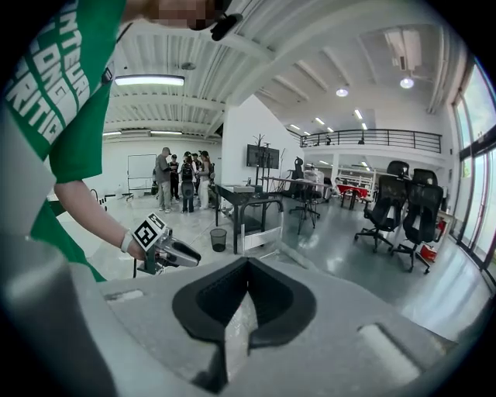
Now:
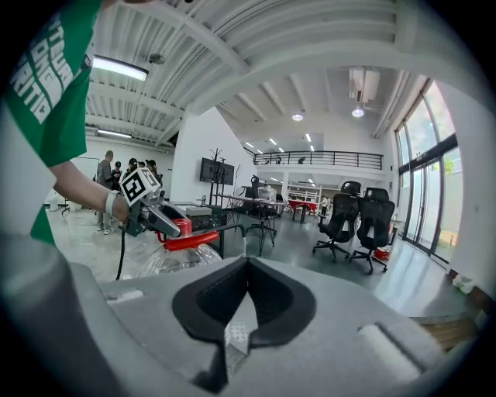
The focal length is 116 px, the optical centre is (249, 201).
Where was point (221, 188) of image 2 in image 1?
[267, 172]
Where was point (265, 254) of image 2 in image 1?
[306, 236]
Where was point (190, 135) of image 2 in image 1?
[233, 125]
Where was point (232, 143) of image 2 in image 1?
[276, 128]
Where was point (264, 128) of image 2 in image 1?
[309, 107]
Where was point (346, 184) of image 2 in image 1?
[393, 164]
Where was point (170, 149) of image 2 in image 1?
[217, 139]
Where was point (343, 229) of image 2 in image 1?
[388, 215]
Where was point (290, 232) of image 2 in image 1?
[337, 218]
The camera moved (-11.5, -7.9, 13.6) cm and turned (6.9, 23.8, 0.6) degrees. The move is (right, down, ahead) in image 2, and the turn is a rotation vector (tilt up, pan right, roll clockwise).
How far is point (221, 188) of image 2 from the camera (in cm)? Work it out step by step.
Match in image 1: (267, 172)
Lens distortion: small
Corrected for the turn = (267, 172) rotated by (-6.9, -23.8, -0.6) degrees = (218, 186)
Parallax in x = 218 - 221 = -3 px, too small to triangulate
Depth by eye ≈ 366.2 cm
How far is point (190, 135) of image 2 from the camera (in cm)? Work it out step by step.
Match in image 1: (233, 125)
Lens distortion: too large to triangulate
Depth by eye ≈ 210.2 cm
